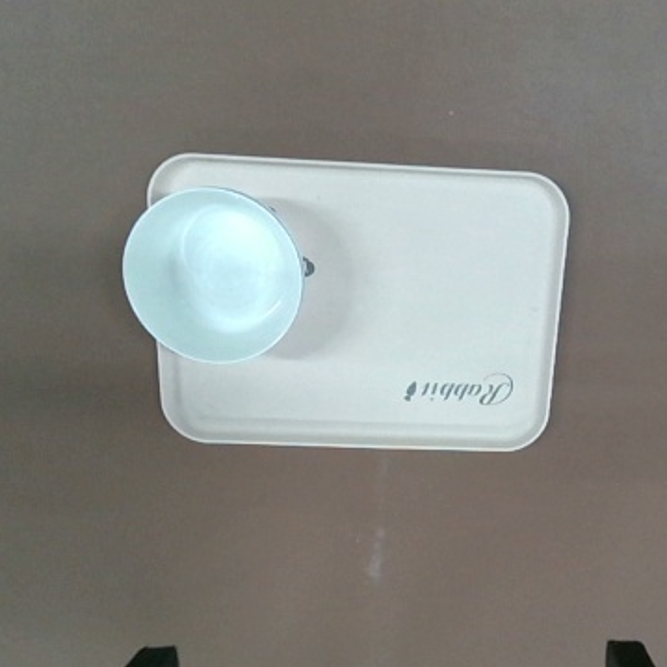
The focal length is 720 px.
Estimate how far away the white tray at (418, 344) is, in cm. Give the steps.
Physical size ≈ 22.1 cm
Opposite edges: (347, 446), (360, 164)
Size in pixels = √((360 − 347)² + (446 − 164)²) = 282 px
Distance = focal length × physical size / size in pixels = 720 × 22.1 / 282 = 56.4 cm
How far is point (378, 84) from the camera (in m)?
0.51
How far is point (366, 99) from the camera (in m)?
0.51
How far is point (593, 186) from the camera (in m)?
0.54
